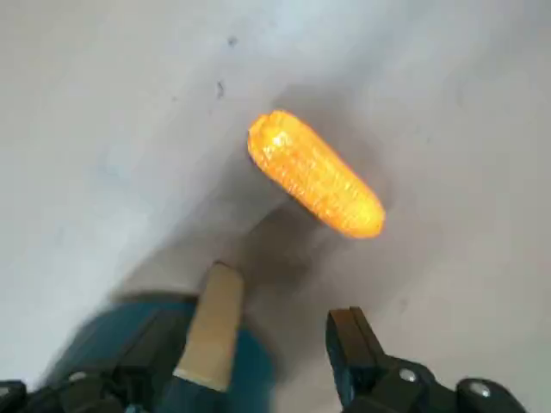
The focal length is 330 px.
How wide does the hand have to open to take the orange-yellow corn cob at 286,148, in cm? 4.3 centimetres.
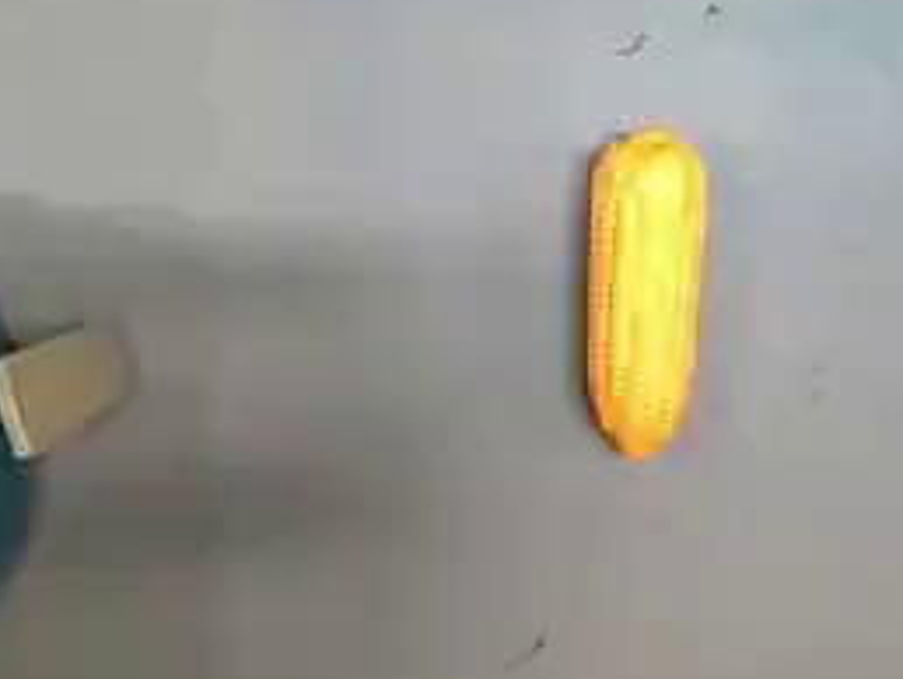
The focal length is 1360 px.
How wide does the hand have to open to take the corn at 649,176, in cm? 4.5 centimetres.
